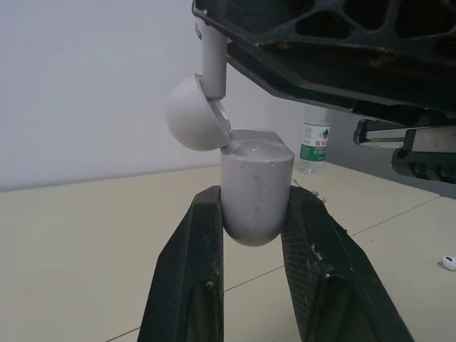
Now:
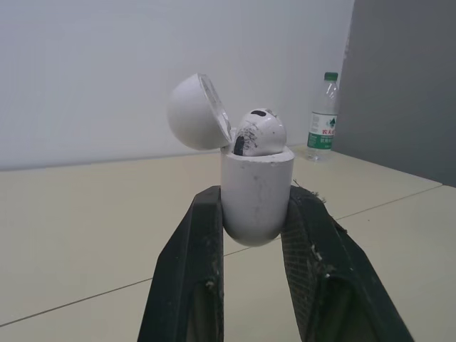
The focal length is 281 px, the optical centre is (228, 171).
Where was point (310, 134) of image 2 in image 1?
[302, 145]
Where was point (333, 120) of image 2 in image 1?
[326, 131]
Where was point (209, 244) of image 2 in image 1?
on the gripper
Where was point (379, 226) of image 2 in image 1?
[382, 247]
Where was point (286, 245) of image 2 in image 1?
on the gripper
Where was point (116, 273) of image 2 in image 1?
[94, 319]
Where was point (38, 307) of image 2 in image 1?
out of view
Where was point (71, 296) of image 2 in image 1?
out of view
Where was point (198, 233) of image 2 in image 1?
on the gripper
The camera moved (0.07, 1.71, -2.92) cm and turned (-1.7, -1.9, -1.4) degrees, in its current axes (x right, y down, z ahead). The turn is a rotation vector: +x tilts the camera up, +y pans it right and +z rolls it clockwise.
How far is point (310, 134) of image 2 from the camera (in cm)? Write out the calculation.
In image 1: (302, 145)
Lens distortion: small
With the camera's turn undone = (302, 145) rotated by (1.7, 1.9, 1.4) degrees = (313, 138)
Shift in y = 138 - 134 = 4 px, too small to triangulate
Depth ≈ 72.4 cm
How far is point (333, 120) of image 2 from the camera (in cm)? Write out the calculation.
In image 1: (326, 131)
Lens distortion: small
With the camera's turn undone = (326, 131) rotated by (1.7, 1.9, 1.4) degrees = (338, 124)
Shift in x = 338 - 333 = 5 px, too small to triangulate
Depth ≈ 69.3 cm
